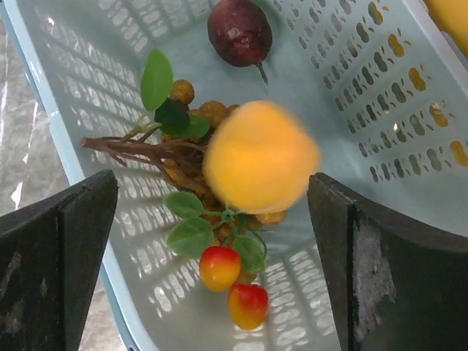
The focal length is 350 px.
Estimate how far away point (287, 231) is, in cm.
31.9
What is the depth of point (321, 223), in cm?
12.9
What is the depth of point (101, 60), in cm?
27.2
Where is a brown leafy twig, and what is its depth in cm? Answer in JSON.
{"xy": [148, 147], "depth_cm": 20.7}
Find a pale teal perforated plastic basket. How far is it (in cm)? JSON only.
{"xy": [69, 26], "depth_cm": 23.5}
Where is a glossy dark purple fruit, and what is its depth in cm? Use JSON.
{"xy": [240, 32], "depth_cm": 29.6}
